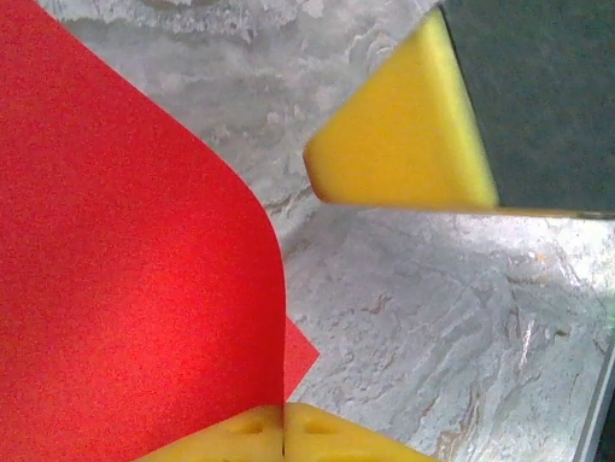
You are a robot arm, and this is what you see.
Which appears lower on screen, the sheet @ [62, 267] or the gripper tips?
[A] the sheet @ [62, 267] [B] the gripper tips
B
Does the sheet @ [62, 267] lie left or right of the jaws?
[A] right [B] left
B
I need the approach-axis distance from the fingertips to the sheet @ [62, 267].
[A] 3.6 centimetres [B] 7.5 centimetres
A
